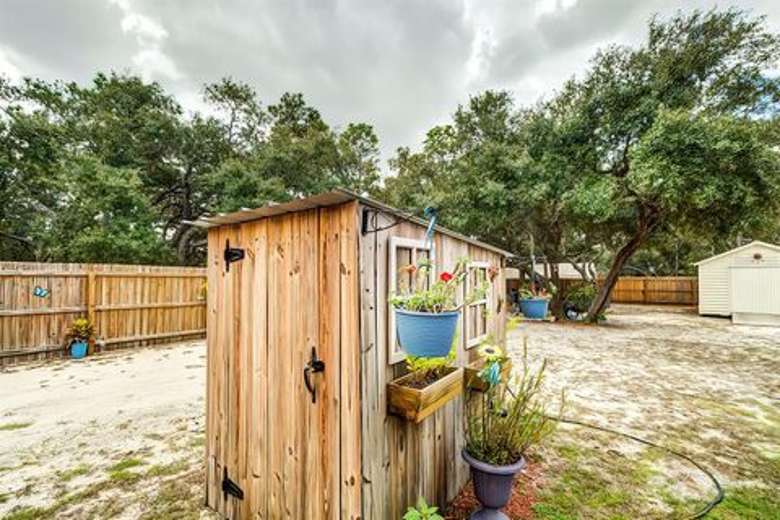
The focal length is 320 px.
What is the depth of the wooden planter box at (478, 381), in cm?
212.9
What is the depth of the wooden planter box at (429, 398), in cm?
152.9
